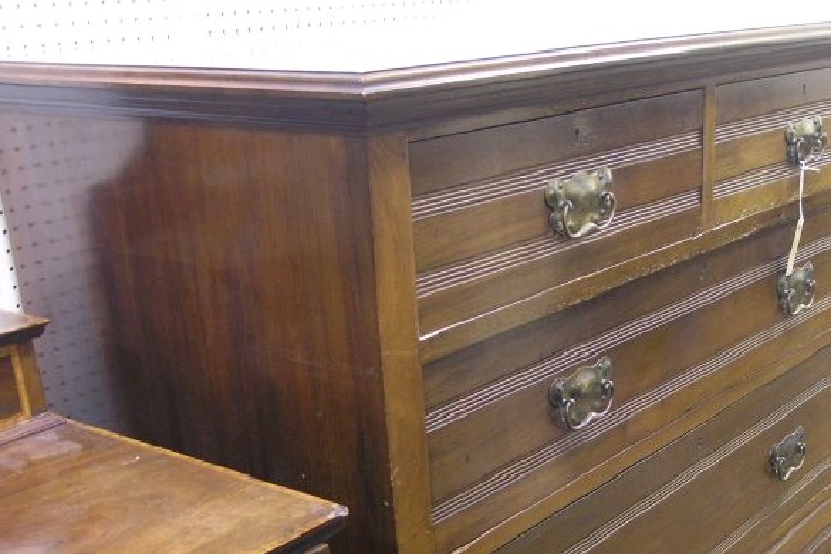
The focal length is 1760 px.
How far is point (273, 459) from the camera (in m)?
2.101
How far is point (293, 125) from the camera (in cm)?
193.0
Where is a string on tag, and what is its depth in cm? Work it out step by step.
Pixel: (799, 212)
Edge pixels: (789, 273), (807, 159)
Size in the image = sqrt((807 - 789)^2 + (273 - 159)^2) = 115 px
True size: about 16.4 cm
Distance from the camera = focal length * true size / size in the image = 1760 * 16.4 / 115 = 251.0 cm
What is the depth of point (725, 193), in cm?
236.5
